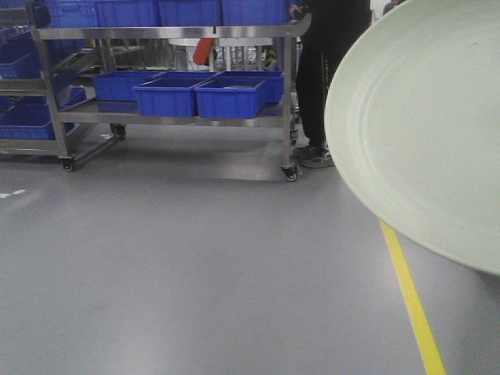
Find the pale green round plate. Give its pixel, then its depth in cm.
(412, 108), 27.0 cm
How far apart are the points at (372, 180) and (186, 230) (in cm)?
168.3
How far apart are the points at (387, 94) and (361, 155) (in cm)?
5.9
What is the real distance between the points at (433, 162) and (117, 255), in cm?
163.0
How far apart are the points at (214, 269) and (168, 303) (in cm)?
26.5
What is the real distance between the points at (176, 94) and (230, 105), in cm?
31.1
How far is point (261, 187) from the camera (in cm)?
227.7
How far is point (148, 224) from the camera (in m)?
1.92
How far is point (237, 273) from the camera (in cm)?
154.7
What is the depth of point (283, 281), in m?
1.49
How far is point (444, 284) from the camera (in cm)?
142.8
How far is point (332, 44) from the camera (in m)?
2.12
